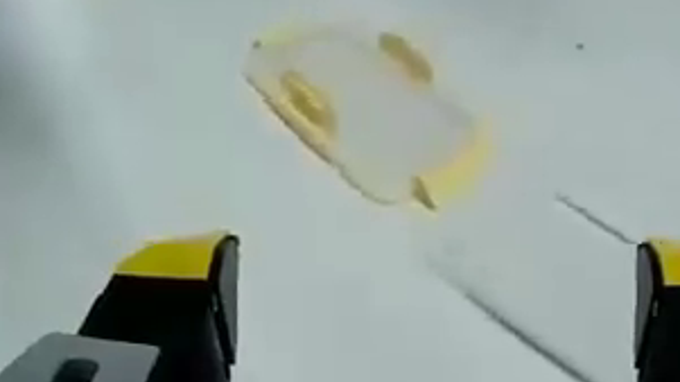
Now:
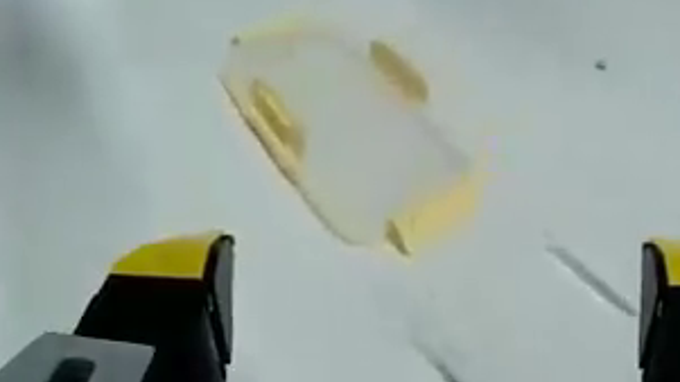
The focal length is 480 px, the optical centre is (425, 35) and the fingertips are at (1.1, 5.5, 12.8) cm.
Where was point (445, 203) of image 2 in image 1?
[459, 165]
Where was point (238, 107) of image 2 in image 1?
[266, 98]
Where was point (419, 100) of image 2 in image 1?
[424, 82]
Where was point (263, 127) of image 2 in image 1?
[292, 113]
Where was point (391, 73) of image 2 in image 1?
[401, 60]
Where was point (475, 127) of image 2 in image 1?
[479, 103]
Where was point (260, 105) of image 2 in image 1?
[292, 93]
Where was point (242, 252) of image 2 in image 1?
[256, 241]
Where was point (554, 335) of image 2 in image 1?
[569, 266]
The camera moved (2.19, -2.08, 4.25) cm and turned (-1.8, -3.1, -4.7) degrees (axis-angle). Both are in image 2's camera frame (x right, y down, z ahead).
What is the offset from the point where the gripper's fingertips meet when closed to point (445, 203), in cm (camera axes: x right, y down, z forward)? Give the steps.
Match in image 1: (459, 165)
Lens distortion: too large to triangulate
Depth ≈ 27.5 cm
Right of the camera ≈ 1.2 cm
Down from the camera ≈ 10.1 cm
From the fingertips = (right, down, depth) - fingertips = (1.2, 10.1, 27.5) - (1.1, 5.5, 12.8) = (0.1, 4.6, 14.7) cm
Between the fingers? no
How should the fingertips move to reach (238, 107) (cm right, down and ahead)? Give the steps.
Match in image 1: (266, 98)
Lens distortion: small
Corrected for the turn = (266, 98) rotated by (1.8, 3.1, 4.7) degrees = (291, 70)
Shift in x = 291 - 238 = 53 px
Pixels from centre = 291 - 425 = -134 px
Depth = (focal length · move right - pixels from centre · move ahead) / shift = (480 · 2.19 - (-134) · 4.25) / 53 = (1051.2 - (-569.5)) / 53 = 1620.7 / 53 = 30.6 cm
Right of the camera ≈ -12.8 cm
Down from the camera ≈ 4.9 cm
From the fingertips = (right, down, depth) - fingertips = (-12.8, 4.9, 30.6) - (1.1, 5.5, 12.8) = (-13.9, -0.6, 17.8) cm
Between the fingers? no
